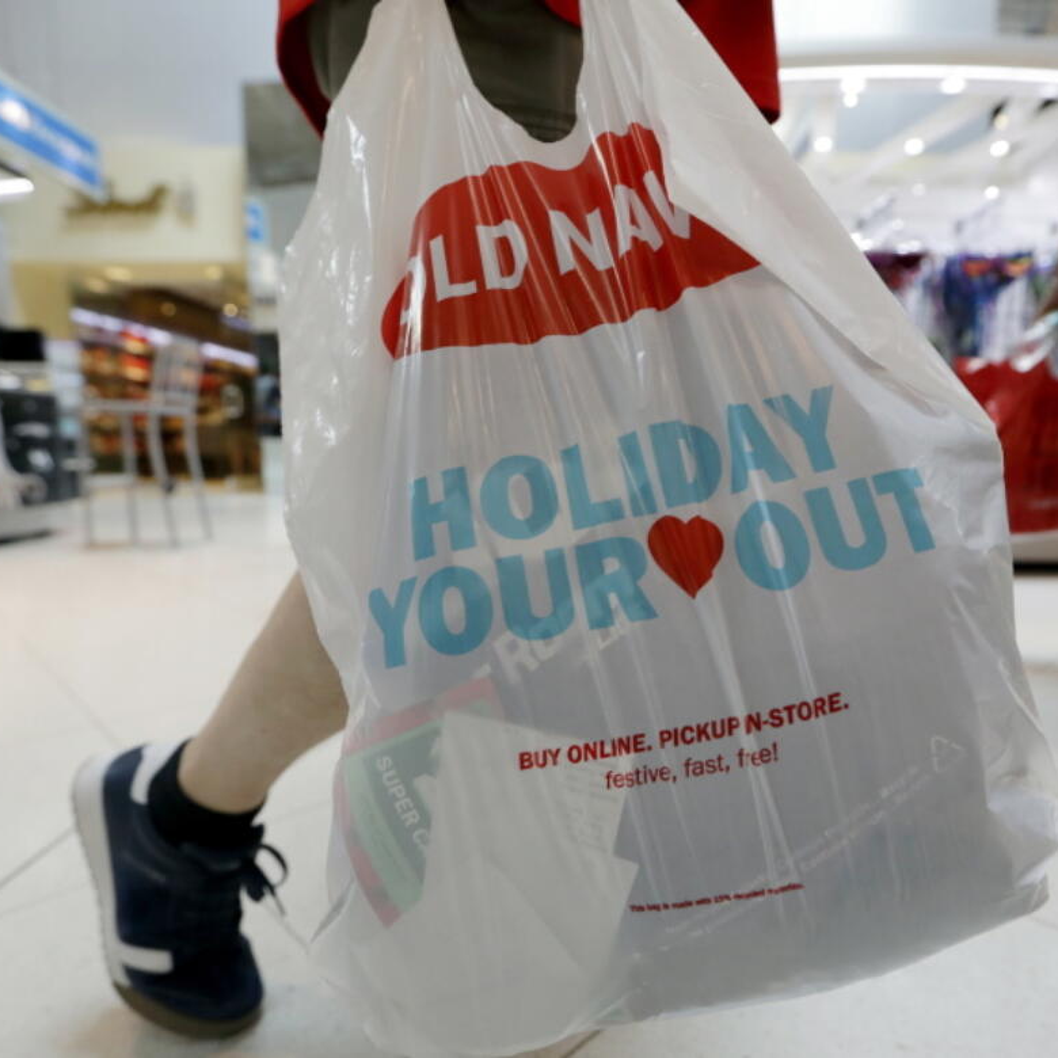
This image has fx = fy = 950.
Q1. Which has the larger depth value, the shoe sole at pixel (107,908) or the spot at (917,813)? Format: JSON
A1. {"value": "shoe sole at pixel (107,908)"}

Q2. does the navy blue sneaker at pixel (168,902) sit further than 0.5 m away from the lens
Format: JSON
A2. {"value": true}

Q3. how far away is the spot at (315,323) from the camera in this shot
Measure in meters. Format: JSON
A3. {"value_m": 0.686}

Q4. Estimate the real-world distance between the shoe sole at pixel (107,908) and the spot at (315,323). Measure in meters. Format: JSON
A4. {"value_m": 0.561}

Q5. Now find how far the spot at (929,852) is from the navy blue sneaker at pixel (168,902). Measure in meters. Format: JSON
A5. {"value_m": 0.641}

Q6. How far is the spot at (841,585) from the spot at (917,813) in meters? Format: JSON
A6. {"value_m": 0.147}

